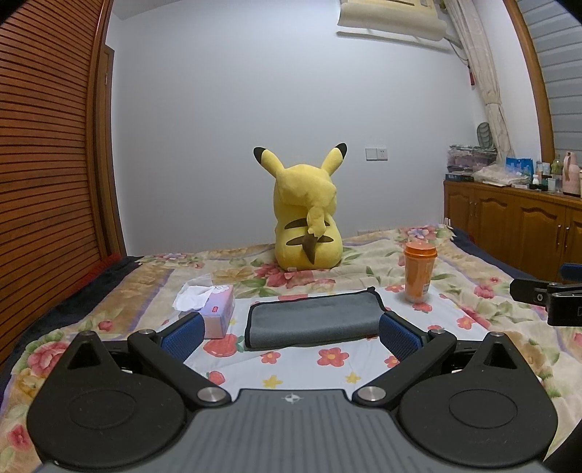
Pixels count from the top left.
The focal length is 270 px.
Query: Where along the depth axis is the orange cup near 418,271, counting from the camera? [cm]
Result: 57 cm
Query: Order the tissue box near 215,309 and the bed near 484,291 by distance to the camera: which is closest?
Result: the tissue box
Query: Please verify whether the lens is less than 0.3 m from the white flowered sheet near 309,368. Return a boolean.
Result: false
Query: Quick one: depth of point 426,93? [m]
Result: 1.68 m
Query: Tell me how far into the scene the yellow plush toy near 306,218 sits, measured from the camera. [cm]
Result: 88 cm
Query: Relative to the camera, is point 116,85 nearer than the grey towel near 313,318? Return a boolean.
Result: false
